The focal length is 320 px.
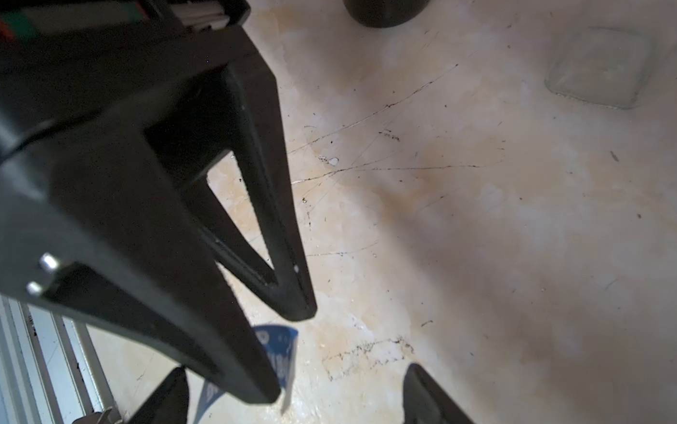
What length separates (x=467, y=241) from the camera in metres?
0.224

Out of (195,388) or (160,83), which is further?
(195,388)

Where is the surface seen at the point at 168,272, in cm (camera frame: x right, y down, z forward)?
(-3.5, 1.1, 6.2)

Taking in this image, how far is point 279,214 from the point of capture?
0.098m

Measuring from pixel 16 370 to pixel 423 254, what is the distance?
1.188 ft

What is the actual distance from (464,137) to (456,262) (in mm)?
81

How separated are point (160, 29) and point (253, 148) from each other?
0.036 meters

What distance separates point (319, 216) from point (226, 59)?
166mm

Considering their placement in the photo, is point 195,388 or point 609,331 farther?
point 195,388

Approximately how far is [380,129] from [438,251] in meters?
0.092

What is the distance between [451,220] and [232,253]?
0.159 m

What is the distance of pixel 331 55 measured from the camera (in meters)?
0.275

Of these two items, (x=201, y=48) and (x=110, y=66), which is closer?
(x=110, y=66)

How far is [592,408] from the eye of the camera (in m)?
0.195

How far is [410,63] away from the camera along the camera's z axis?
260mm

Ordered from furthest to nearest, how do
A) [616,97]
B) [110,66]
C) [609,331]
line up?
[616,97], [609,331], [110,66]

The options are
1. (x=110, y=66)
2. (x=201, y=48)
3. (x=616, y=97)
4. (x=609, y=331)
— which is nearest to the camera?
(x=110, y=66)

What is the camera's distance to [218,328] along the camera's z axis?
0.073m

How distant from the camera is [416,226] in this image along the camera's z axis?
0.231 metres

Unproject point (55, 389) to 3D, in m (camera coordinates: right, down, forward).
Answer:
(-0.243, 0.142, 0.249)

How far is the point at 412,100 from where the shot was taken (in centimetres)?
25.2

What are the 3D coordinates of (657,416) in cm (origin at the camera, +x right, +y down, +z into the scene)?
(15.8, 9.6, 19.1)

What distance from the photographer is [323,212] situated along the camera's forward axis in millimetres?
244
